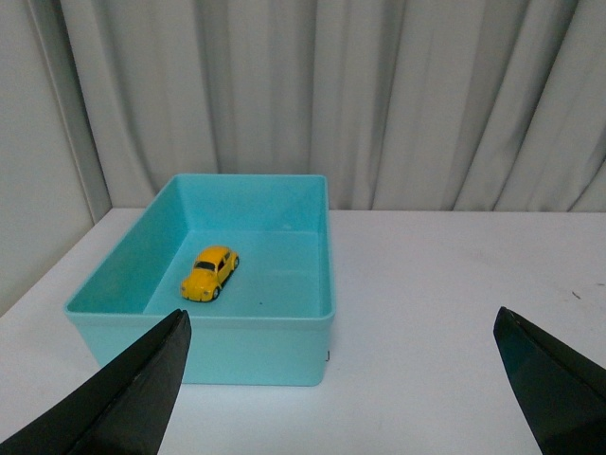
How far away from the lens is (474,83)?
0.565m

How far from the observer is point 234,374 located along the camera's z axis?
1.215ft

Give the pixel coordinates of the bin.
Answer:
[204,346]

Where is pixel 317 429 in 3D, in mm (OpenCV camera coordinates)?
(14, 178, 340)

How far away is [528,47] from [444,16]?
0.435 ft

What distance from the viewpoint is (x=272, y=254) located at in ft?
1.878

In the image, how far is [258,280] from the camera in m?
0.519

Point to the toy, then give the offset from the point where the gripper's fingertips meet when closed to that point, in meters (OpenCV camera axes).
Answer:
[210,273], offset (-0.124, 0.029, 0.371)

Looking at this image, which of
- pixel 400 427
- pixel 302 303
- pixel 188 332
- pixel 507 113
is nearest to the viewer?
pixel 188 332

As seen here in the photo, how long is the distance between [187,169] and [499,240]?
532mm

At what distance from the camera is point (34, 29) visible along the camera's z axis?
1.628 ft

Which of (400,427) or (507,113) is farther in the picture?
(507,113)

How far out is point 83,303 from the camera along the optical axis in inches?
13.72

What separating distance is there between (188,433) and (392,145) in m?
0.486

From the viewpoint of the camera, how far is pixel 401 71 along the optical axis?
0.543m

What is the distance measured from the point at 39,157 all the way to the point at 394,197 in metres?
0.544

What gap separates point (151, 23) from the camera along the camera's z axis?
51.8 centimetres

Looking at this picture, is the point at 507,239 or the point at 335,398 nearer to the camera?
the point at 335,398

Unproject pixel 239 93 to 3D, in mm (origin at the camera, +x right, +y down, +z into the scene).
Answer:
(-96, -210, 569)
